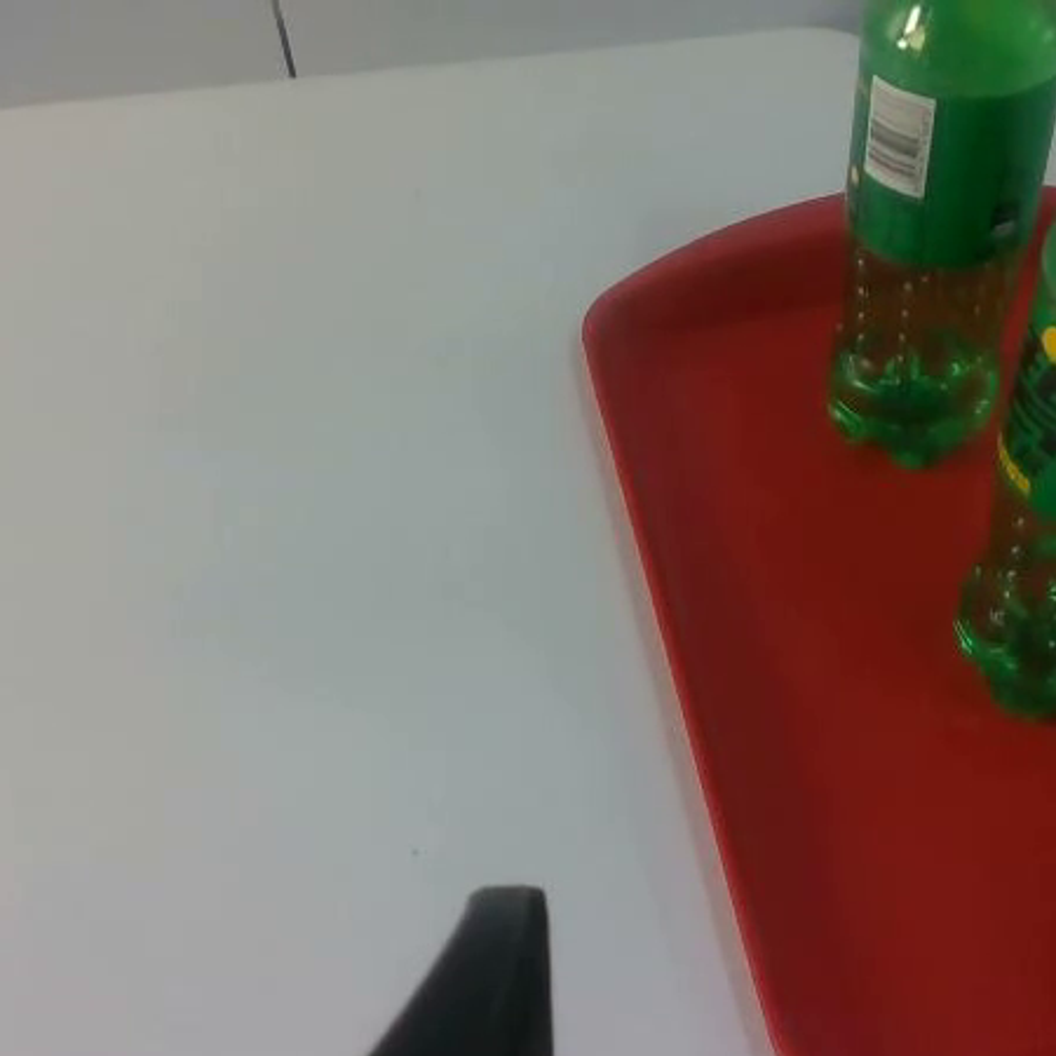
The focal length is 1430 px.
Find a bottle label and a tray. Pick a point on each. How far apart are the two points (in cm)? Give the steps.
Bottle label: at (944, 170), depth ≈ 43.4 cm
Tray: at (1007, 921), depth ≈ 42.0 cm
Offset in the image plane ≈ 22.3 cm
Depth offset = 43.4 - 42.0 = 1.4 cm
Straight-line distance = sqrt(offset in the image plane^2 + depth offset^2) = sqrt(22.3^2 + 1.4^2) = 22.3 cm
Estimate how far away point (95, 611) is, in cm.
51.1
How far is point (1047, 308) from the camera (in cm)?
36.1
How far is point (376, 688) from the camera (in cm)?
48.4
